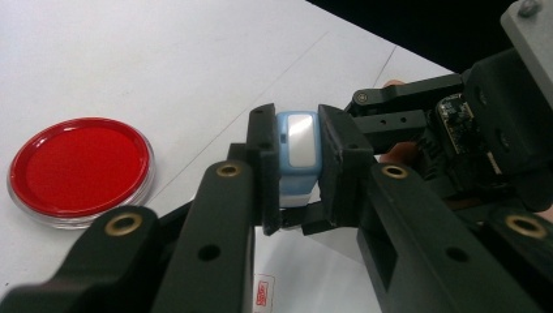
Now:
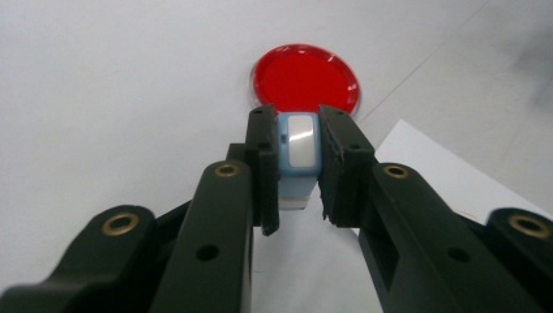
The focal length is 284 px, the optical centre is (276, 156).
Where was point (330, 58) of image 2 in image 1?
[121, 129]
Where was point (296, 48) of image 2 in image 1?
[80, 124]
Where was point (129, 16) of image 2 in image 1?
out of view
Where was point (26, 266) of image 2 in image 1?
out of view
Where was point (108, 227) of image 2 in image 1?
on the gripper
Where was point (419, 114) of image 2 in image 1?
hidden
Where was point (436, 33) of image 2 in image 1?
[255, 85]
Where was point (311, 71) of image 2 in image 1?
[95, 147]
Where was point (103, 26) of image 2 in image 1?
out of view
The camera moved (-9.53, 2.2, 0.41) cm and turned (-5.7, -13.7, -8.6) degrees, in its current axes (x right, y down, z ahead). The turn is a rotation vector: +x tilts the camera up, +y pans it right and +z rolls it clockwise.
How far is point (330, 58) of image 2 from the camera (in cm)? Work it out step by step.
Same point in image 1: (121, 129)
Lens distortion: small
Without the rotation = (121, 129) rotated by (5.7, 13.7, 8.6) degrees = (205, 87)
Parallax in x = 205 - 330 = -125 px
Pixels from centre = 205 - 276 = -71 px
Depth = (focal length * move right - pixels from centre * move ahead) / parallax = (284 * (-9.53) - (-71) * 0.41) / (-125) = (-2706.52 - (-29.11)) / (-125) = -2677.41 / (-125) = 21.4 cm
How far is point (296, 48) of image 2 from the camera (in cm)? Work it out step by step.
Same point in image 1: (80, 124)
Lens distortion: small
Without the rotation = (80, 124) rotated by (5.7, 13.7, 8.6) degrees = (173, 79)
Parallax in x = 173 - 296 = -123 px
Pixels from centre = 173 - 276 = -103 px
Depth = (focal length * move right - pixels from centre * move ahead) / parallax = (284 * (-9.53) - (-103) * 0.41) / (-123) = (-2706.52 - (-42.23)) / (-123) = -2664.29 / (-123) = 21.7 cm
